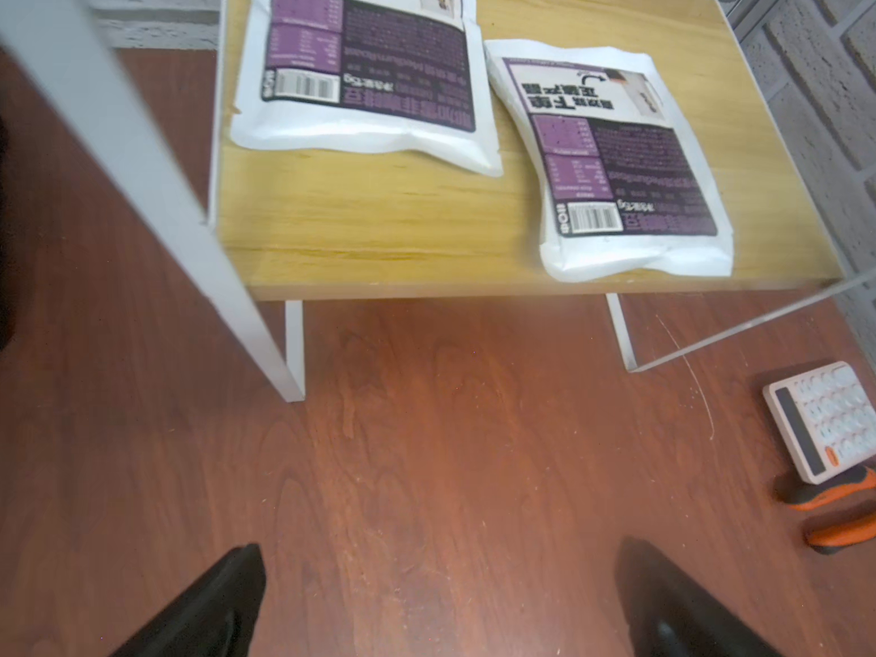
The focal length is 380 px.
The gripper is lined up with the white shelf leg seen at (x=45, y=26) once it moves five centimetres to the left and ten centimetres up.
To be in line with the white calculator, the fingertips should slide thirty-six centimetres to the right.
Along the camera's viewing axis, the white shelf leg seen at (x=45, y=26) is five centimetres out.
